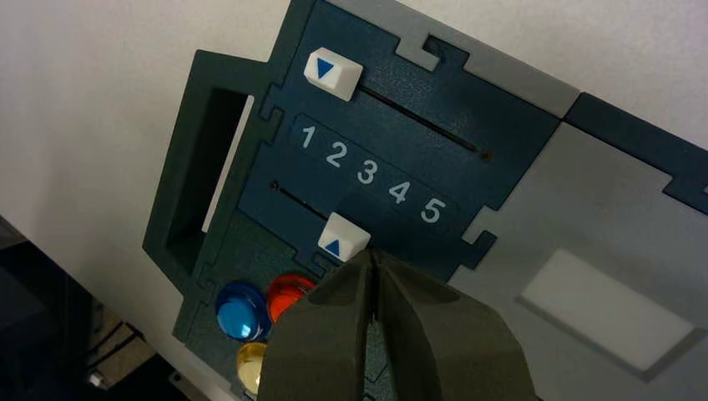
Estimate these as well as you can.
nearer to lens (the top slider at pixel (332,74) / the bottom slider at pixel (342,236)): The top slider
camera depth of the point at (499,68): 12.0 centimetres
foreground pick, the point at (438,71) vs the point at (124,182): The point at (438,71)
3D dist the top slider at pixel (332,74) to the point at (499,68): 5.7 centimetres
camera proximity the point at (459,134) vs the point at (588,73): The point at (459,134)
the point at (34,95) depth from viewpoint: 33.5 centimetres
